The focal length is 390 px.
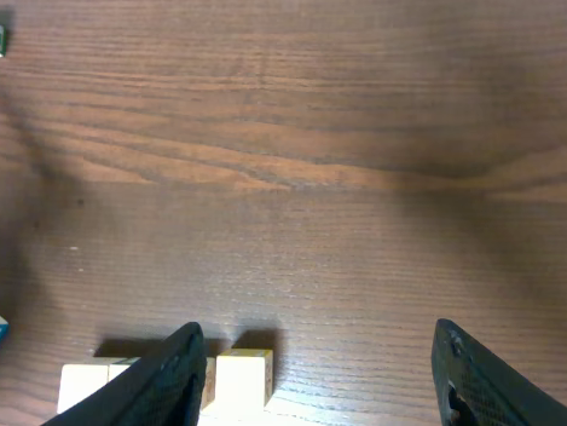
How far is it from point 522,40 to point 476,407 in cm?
30.1

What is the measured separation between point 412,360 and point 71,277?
24.9cm

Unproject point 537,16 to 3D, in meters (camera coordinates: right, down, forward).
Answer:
(0.193, -0.150, 0.281)

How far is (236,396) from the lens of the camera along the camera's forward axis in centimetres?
23.5

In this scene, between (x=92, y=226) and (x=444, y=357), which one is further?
(x=92, y=226)

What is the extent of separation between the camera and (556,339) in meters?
0.24

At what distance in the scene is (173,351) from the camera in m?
0.08

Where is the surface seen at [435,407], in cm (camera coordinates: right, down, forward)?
(9.8, 12.4, 24.4)

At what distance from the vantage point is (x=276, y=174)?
0.948 feet

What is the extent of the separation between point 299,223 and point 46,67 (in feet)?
0.82

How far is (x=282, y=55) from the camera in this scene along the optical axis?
1.007 ft

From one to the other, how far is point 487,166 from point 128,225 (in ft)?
0.87

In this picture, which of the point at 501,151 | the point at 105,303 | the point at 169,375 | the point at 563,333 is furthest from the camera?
the point at 105,303

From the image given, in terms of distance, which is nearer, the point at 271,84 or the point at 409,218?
the point at 409,218

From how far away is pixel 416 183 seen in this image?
0.27m

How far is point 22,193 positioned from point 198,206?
0.14 metres

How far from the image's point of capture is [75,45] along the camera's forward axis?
33.8 cm

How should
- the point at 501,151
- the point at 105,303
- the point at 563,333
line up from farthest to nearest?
1. the point at 105,303
2. the point at 501,151
3. the point at 563,333

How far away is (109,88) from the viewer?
32.4 cm

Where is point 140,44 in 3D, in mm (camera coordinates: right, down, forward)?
(-116, -138, 328)

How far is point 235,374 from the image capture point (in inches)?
9.35

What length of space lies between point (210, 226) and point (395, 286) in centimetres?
13.7

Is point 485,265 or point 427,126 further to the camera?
point 427,126
